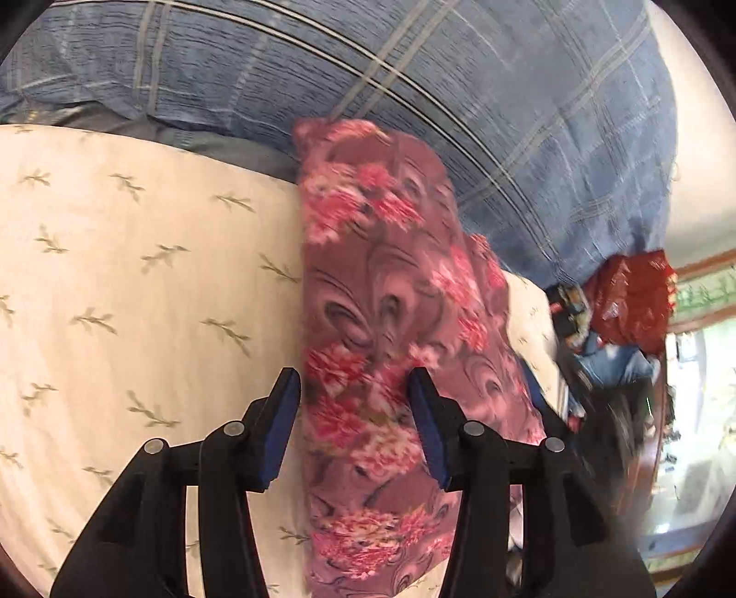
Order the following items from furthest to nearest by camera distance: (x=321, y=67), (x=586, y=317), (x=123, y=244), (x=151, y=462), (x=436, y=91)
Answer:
(x=586, y=317), (x=436, y=91), (x=321, y=67), (x=123, y=244), (x=151, y=462)

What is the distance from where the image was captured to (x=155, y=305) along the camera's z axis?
112 mm

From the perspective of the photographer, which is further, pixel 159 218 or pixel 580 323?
pixel 580 323

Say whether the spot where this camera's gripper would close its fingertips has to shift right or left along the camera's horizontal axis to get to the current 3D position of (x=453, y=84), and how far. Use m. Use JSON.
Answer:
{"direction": "right", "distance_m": 0.076}

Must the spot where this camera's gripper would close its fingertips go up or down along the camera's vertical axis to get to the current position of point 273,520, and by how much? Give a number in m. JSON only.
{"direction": "down", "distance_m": 0.085}

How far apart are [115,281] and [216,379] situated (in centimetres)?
7.1

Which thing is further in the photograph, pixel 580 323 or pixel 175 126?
pixel 580 323

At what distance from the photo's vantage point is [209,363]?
0.401 feet

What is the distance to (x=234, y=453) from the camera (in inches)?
2.54

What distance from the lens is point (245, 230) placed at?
152 millimetres

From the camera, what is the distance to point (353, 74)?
0.149 metres

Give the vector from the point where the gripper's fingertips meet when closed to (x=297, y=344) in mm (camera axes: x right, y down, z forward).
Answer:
(-31, -10, 22)

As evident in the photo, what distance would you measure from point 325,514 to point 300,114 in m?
0.246

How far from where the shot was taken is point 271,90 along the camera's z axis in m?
0.151

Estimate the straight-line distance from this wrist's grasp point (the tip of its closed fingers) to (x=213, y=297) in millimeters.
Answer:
80

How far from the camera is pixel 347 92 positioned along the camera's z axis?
0.163m

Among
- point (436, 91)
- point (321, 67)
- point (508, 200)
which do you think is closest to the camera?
point (321, 67)

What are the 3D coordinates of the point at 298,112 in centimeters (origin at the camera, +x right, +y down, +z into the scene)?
(-4.1, -13.8, 17.3)

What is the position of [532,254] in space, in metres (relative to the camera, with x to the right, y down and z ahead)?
(0.274, -0.070, 0.368)

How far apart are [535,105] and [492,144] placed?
0.064 meters

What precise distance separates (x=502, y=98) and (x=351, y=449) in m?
0.271

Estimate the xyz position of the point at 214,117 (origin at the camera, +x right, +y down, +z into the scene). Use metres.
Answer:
(-0.103, -0.135, 0.158)

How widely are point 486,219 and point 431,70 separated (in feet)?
0.660

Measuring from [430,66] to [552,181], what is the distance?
20.6 centimetres

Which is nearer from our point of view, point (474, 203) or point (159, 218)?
point (159, 218)

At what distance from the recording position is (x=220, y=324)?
0.130 m

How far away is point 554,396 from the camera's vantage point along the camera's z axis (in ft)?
1.215
